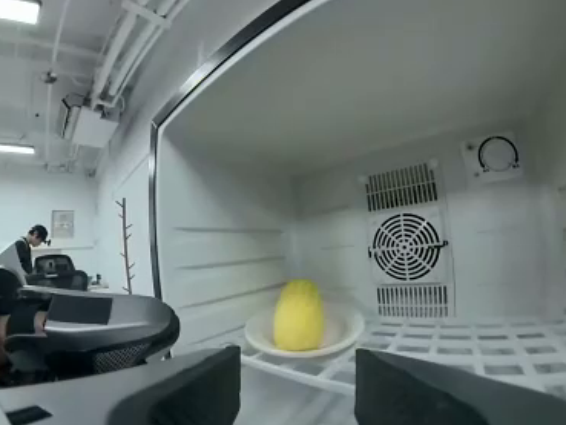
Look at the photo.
Question: need width of the round fan grille at (405, 247)
Answer: approx. 3.1 in

Question: The round fan grille at (405, 247) — depth?
Answer: approx. 10.3 in

